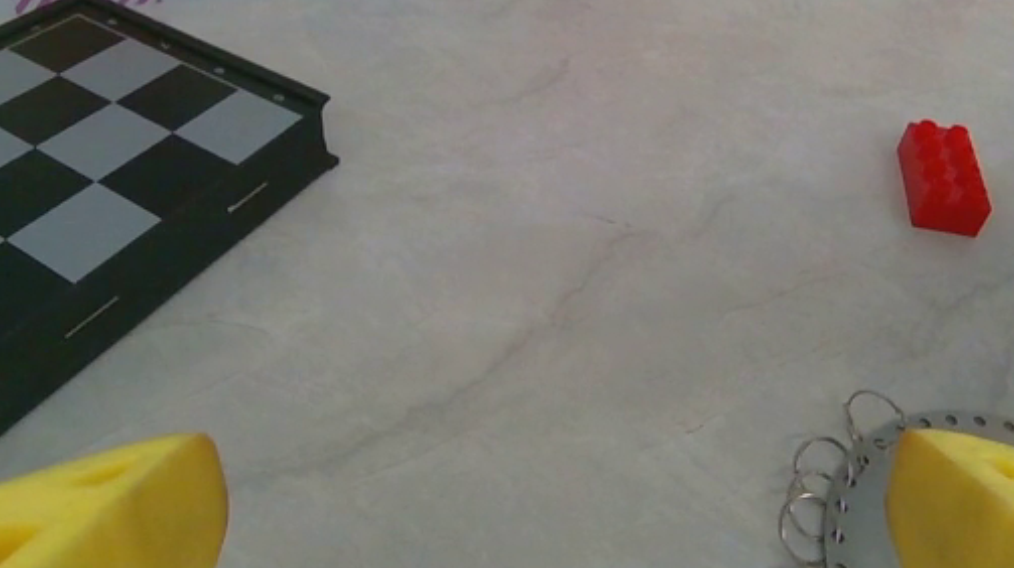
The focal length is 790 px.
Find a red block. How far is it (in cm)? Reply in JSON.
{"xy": [944, 176], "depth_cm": 39.1}
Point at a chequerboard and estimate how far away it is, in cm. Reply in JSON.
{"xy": [97, 216], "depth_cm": 31.2}
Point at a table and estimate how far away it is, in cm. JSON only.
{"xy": [583, 216], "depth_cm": 38.5}
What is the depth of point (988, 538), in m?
0.075
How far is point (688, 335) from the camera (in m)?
0.335
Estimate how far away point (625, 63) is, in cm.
48.7
